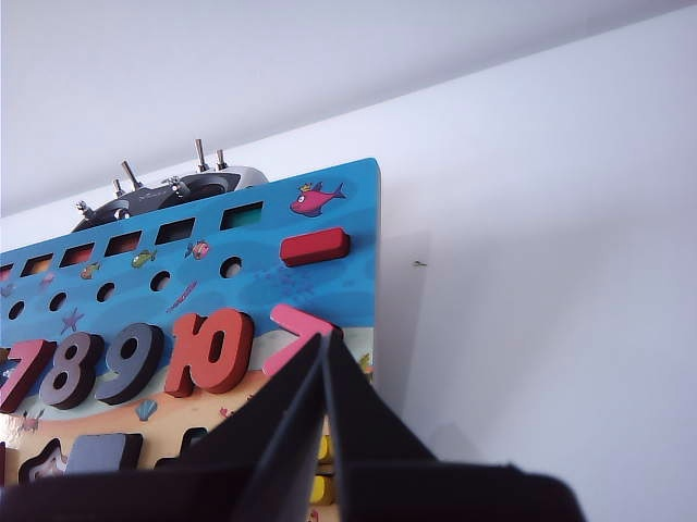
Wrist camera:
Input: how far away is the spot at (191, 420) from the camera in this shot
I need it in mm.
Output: 204
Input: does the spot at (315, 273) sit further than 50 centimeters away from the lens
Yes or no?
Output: no
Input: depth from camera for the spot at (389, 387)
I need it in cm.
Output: 21.7
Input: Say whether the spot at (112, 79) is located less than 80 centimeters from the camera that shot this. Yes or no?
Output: yes
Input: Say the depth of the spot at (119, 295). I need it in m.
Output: 0.263
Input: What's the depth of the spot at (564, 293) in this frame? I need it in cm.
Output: 22.1
